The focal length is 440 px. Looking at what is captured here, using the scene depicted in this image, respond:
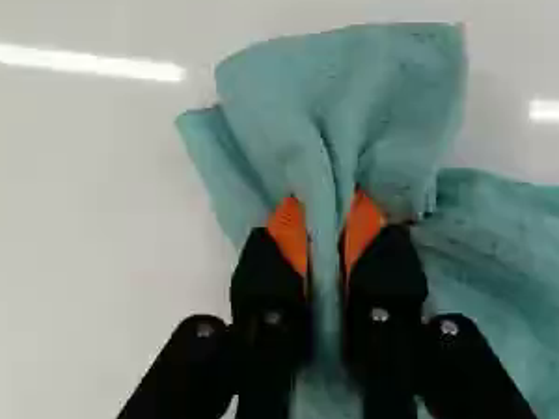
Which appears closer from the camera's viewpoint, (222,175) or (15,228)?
(222,175)

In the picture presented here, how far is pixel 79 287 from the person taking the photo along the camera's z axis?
0.743ft

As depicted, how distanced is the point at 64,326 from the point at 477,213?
0.635ft

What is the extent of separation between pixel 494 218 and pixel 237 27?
162mm

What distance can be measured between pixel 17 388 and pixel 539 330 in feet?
0.75

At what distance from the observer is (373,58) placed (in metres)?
0.16

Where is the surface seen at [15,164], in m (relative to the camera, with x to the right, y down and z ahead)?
(-0.135, -0.025, 0.240)

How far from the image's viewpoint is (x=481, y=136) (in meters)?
0.21

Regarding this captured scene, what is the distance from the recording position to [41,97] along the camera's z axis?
9.59 inches

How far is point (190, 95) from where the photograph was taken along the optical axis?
9.11 inches

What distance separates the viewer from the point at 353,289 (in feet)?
0.41

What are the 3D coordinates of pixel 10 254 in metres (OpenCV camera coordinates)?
(-0.130, 0.020, 0.234)

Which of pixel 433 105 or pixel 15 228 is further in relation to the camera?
pixel 15 228

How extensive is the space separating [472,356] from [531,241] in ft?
0.28

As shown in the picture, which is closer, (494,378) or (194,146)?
(494,378)

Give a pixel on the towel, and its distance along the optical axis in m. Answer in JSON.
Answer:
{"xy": [511, 282], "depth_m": 0.182}

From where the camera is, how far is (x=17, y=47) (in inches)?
9.85

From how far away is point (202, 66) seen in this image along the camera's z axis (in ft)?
0.76
